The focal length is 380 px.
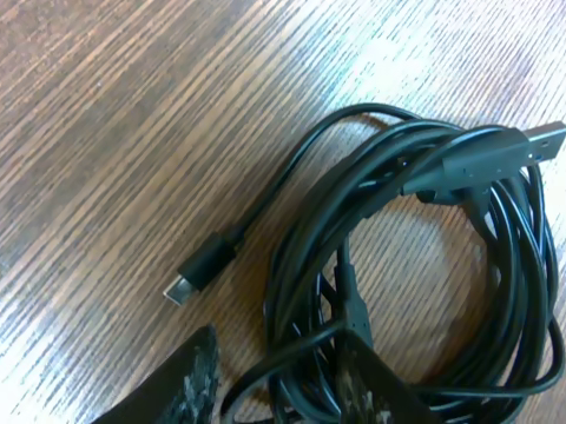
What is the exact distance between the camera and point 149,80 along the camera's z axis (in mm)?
119

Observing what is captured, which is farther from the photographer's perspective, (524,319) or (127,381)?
(524,319)

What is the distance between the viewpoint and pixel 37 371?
0.333 feet

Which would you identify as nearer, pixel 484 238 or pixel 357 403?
pixel 357 403

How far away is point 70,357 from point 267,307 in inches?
2.20

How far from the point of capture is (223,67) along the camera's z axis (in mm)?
126

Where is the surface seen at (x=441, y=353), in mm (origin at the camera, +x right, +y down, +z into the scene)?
(57, 51, 137)

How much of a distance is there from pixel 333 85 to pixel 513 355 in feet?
0.38

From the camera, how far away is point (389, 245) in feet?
0.45

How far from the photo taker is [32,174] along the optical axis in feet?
0.35

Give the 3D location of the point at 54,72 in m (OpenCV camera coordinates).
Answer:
(-0.067, -0.041, 0.111)

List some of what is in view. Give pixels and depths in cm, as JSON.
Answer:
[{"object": "coil", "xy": [422, 259], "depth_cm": 13.9}, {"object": "flat plug", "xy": [533, 140], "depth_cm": 11.4}, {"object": "small plug", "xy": [190, 283], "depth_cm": 11.1}]

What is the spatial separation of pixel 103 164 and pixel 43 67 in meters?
0.03

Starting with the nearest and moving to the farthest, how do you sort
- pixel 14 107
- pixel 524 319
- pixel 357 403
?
pixel 357 403
pixel 14 107
pixel 524 319

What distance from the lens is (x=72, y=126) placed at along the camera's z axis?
111 millimetres

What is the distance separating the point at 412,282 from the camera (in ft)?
0.45

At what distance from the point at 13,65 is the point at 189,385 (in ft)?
0.34

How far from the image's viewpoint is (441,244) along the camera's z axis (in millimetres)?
142
